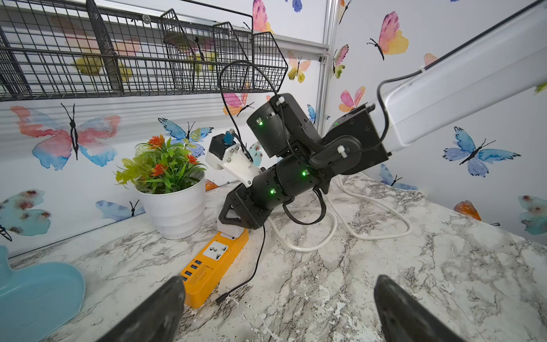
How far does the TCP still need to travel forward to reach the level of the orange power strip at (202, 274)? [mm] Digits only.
140

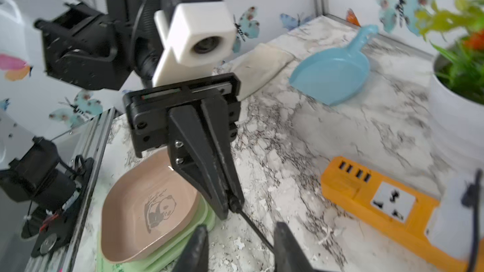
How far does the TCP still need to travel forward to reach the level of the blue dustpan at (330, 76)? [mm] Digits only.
387

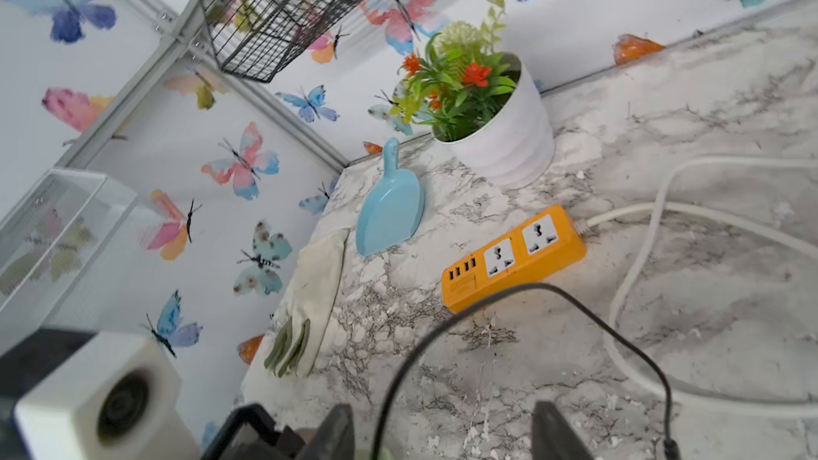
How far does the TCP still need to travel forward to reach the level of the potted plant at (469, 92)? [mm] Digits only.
347

